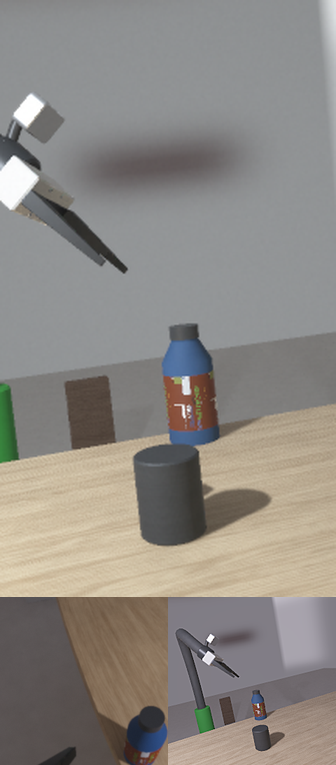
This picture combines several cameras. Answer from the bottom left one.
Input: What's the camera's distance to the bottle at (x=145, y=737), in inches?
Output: 10.2 inches
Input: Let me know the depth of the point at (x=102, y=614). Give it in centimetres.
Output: 57.3 centimetres
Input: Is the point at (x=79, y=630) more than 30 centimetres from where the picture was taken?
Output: yes
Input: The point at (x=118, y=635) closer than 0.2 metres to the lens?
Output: no
